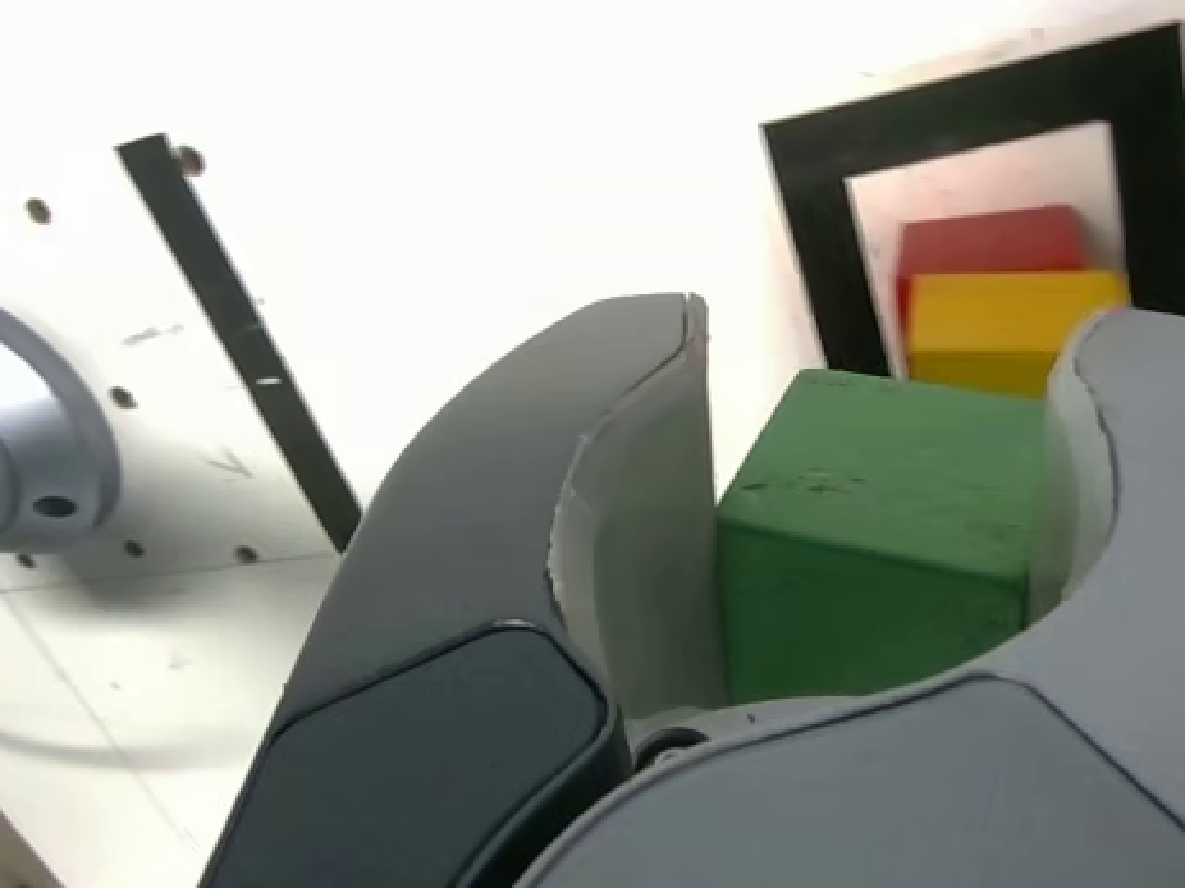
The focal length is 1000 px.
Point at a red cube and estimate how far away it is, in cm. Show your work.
Location: (1019, 241)
Edge pixels: (897, 279), (1079, 217)
Size in the image = √((1079 - 897)² + (279 - 217)²) = 192 px
True size ≈ 4.4 cm
Distance from the camera = focal length · true size / size in the image = 1000 · 4.4 / 192 = 22.9 cm
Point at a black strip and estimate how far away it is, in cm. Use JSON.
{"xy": [149, 165], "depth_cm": 29.5}
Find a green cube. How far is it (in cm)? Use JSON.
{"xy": [879, 505], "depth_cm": 12.3}
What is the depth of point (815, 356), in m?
0.28
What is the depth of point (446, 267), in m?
0.29
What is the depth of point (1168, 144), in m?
0.23
